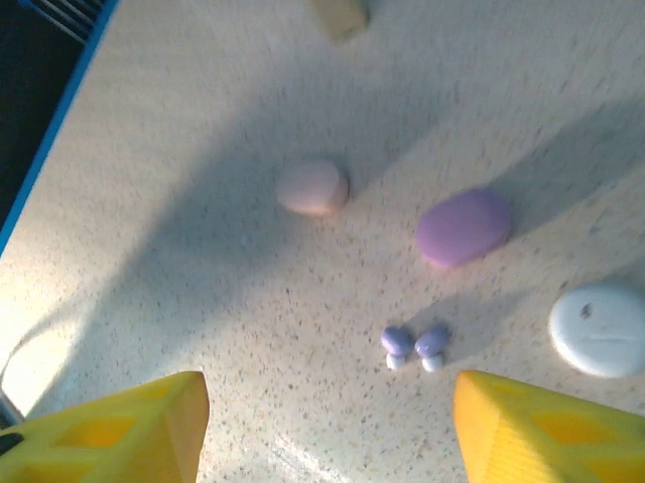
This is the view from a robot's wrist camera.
- Verify: the spot at x=276, y=94 has smaller depth from the camera than the spot at x=58, y=272. (Y/N)
- Y
- How far is the spot at x=284, y=125 from me, looking through this camera? A rough figure will do.
- 38cm
- Work out how far the spot at x=284, y=125 is from the spot at x=58, y=272. A rough figure will do.
- 36cm
- For this image, determine the depth of the spot at x=628, y=230. A rough figure will do.
- 22cm
- What's the z-distance of the spot at x=455, y=161 from the camera? A rough figure will do.
- 28cm
- the camera and the spot at x=3, y=123 less than 30cm apart? (Y/N)
- N
- Report the depth value at the spot at x=409, y=89. A rough figure will do.
- 32cm
